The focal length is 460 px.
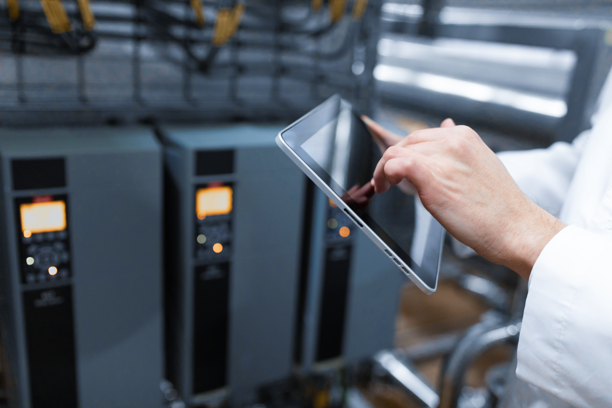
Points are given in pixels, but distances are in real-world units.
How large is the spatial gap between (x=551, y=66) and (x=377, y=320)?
1.00 m

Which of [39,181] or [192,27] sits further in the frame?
[192,27]

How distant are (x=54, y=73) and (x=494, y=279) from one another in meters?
1.85

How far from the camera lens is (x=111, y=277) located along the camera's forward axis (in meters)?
1.00

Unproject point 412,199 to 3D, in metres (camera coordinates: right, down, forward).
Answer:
(0.33, -0.01, 1.45)

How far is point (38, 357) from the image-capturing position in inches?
37.9

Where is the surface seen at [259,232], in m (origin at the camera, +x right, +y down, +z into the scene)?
(-0.12, 0.07, 1.15)

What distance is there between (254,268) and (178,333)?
26cm

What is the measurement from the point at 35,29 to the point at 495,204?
1.05 meters

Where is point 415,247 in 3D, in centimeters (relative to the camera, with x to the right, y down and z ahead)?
(15, 6, 66)

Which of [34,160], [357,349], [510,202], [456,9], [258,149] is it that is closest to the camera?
[510,202]

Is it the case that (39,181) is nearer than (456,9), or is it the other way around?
(39,181)

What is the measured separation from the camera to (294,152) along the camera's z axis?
1.77ft

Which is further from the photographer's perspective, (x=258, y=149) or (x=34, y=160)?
(x=258, y=149)

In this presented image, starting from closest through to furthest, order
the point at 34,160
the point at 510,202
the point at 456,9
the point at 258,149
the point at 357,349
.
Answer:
the point at 510,202
the point at 34,160
the point at 258,149
the point at 357,349
the point at 456,9

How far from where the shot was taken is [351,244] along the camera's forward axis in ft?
4.32

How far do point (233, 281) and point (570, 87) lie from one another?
1057mm

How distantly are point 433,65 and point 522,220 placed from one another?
5.19 feet

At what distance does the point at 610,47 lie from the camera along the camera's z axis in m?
1.21

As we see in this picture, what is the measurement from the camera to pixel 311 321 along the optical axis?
1320mm

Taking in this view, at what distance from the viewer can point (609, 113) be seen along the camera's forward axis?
70 centimetres

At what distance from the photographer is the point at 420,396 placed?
1474mm

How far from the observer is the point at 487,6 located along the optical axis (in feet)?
5.62
